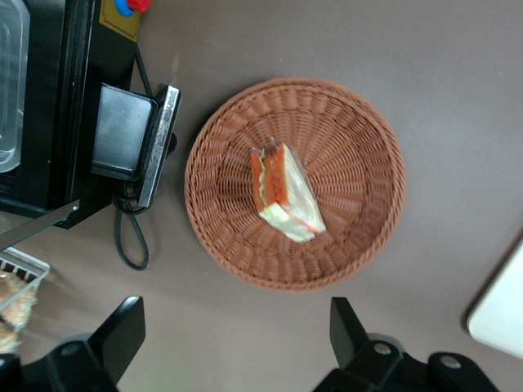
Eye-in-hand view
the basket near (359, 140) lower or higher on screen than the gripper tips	higher
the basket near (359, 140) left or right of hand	right
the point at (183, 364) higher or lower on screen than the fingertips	lower
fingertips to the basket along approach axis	11.4 in
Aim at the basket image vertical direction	up
